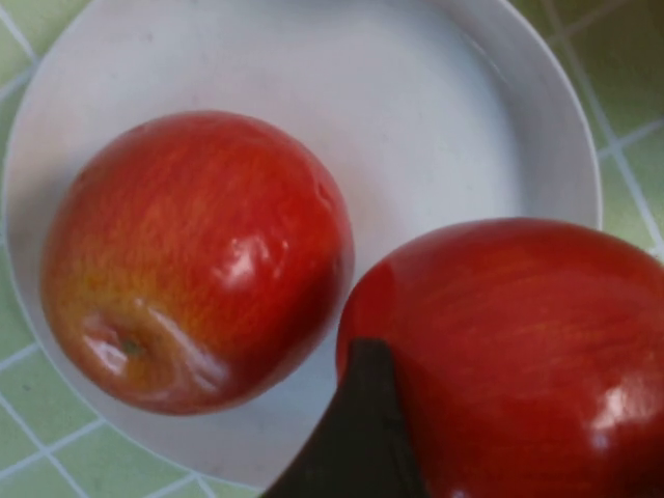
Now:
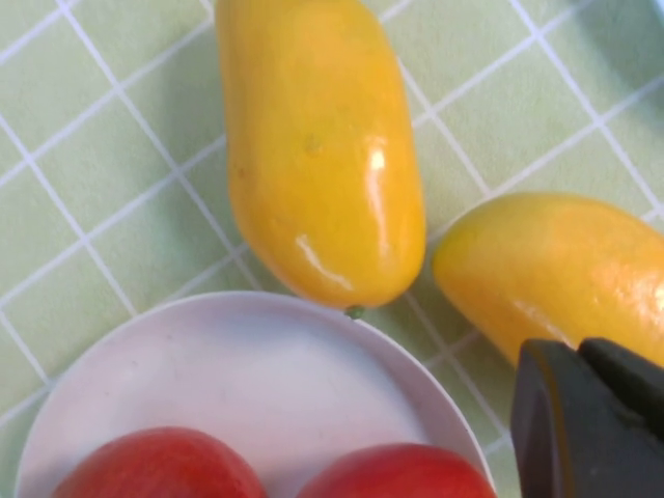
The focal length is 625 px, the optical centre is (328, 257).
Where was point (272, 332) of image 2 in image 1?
[337, 1]
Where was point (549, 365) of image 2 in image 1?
on the gripper
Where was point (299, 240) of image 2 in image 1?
out of view
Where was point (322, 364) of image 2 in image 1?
[399, 48]
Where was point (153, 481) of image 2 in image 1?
[214, 164]
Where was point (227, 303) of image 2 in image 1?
out of view
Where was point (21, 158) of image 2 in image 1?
out of view
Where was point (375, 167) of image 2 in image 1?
out of view
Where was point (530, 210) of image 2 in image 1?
out of view
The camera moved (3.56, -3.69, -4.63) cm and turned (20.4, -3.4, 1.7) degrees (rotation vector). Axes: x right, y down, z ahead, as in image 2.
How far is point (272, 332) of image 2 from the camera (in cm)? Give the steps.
Same point in image 1: (337, 1)
Lens distortion: small
Corrected for the turn = (337, 1) rotated by (-20.4, 3.4, -1.7) degrees = (369, 236)
Parallax in x = 369 - 272 = 97 px
Pixels from centre = 369 - 328 = 41 px
Depth = (focal length · move right - pixels from centre · move ahead) / parallax = (625 · 3.56 - 41 · (-4.63)) / 97 = (2225 - (-189.83)) / 97 = 2414.83 / 97 = 24.9 cm
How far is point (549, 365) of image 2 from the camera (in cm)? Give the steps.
Same point in image 1: it moves with the camera, so can't triangulate
Depth ≈ 10.0 cm
